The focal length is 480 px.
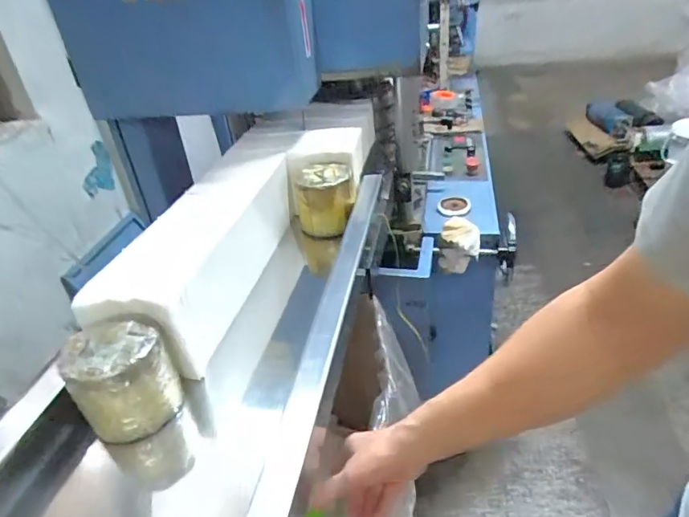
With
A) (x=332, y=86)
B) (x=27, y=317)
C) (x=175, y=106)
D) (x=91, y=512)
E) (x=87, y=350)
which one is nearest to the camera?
(x=87, y=350)

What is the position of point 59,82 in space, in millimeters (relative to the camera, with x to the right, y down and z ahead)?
(-822, -508, 1381)

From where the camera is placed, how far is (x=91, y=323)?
19.92 inches

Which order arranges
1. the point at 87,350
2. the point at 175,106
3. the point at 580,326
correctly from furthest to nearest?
1. the point at 175,106
2. the point at 87,350
3. the point at 580,326

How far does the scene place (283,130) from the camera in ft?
3.027

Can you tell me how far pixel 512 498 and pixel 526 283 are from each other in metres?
1.086

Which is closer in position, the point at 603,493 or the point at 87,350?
the point at 87,350

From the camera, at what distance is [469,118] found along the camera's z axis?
66.55 inches

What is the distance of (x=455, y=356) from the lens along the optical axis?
47.80 inches

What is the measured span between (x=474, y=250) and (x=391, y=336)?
0.325 metres

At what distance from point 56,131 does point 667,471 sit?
6.506ft

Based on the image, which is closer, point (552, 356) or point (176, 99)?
point (552, 356)

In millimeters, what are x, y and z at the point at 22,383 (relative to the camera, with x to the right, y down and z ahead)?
(-889, 345, 1325)

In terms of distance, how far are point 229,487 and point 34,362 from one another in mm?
861

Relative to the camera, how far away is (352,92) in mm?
1004

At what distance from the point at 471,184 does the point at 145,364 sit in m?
1.049

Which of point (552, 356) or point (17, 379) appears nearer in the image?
point (552, 356)

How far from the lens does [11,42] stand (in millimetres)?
1255

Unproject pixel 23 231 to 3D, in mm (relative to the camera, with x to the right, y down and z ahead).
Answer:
(-895, -75, 1337)

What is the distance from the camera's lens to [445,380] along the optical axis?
4.024 feet

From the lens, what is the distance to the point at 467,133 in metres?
1.580

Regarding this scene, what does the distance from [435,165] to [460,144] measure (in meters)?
0.159

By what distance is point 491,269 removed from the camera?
3.663 feet
